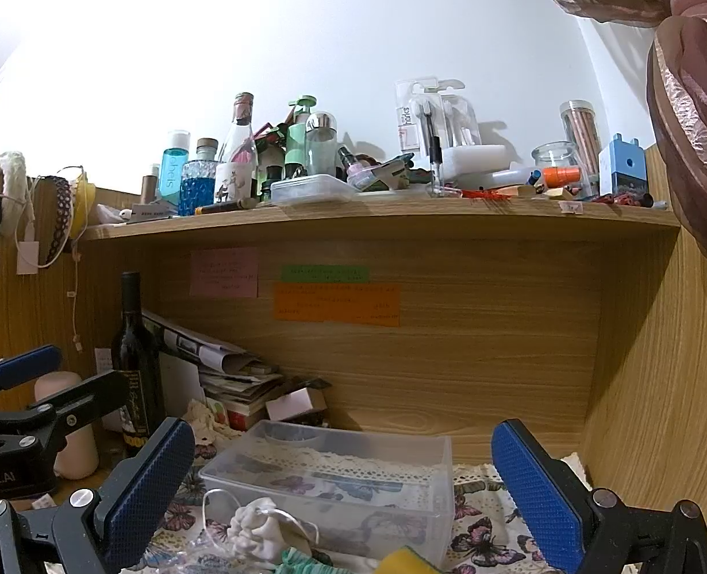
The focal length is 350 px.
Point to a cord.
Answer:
(306,523)

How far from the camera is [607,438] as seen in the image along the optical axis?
359 millimetres

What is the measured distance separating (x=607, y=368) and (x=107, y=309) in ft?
2.575

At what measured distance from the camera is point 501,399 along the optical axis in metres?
0.492

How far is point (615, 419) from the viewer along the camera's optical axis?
34.7 cm

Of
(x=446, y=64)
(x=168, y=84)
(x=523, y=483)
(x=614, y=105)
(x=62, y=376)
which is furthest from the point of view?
(x=168, y=84)

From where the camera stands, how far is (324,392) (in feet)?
1.852

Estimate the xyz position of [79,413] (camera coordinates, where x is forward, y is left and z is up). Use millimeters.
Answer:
(109, 115, -50)

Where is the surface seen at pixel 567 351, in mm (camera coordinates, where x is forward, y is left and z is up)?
(462, -325, -90)

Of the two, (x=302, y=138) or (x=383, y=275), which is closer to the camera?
(x=302, y=138)

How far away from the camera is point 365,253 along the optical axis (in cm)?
53.9

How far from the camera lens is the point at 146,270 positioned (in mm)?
602

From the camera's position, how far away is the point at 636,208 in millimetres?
248

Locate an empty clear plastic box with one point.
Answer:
[340,478]

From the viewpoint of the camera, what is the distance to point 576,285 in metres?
0.455

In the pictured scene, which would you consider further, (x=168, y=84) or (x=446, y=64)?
(x=168, y=84)

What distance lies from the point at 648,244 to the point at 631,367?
5.87 inches

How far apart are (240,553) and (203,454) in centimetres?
26.1

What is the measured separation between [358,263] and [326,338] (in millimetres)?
130
